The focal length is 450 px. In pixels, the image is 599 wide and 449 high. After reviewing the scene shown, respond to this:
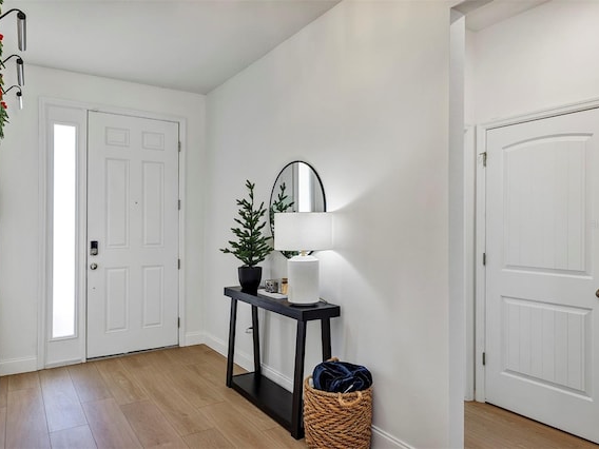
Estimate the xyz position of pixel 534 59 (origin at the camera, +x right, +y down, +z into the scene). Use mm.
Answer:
(1504, -1058, 2931)

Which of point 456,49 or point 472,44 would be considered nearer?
point 456,49

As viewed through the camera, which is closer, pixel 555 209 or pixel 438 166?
pixel 438 166

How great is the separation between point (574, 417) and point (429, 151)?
1889mm

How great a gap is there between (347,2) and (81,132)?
2631 mm

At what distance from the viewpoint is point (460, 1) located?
2073mm

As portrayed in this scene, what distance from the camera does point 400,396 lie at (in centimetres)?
234

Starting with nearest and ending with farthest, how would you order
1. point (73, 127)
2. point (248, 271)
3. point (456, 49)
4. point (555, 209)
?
point (456, 49)
point (555, 209)
point (248, 271)
point (73, 127)

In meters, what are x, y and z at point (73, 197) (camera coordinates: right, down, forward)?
(-2.02, -0.24, 3.99)

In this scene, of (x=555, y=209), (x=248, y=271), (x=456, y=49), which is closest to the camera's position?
(x=456, y=49)

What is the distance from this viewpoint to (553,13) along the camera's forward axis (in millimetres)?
2843

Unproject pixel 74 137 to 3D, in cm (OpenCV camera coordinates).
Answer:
(-201, -78, 400)

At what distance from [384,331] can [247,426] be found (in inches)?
42.7

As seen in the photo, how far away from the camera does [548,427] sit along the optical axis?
2.85 metres

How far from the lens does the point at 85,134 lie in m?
4.04

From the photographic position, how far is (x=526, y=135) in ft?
9.78

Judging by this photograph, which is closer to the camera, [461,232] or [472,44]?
[461,232]

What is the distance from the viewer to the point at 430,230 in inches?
86.8

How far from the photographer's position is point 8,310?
368 centimetres

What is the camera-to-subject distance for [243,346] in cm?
394

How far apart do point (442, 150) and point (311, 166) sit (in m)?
1.08

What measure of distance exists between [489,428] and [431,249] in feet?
4.55

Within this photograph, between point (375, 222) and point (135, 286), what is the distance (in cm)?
275
